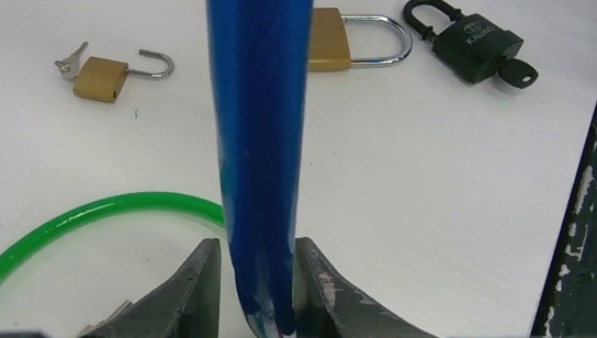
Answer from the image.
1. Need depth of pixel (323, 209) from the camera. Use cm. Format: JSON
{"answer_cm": 32.5}
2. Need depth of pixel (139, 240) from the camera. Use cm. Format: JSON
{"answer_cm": 29.8}
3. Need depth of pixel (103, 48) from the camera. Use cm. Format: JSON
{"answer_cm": 38.6}
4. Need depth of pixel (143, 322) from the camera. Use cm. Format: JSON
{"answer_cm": 8.1}
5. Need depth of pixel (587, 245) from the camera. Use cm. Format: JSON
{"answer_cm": 33.0}
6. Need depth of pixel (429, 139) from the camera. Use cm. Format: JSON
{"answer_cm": 36.7}
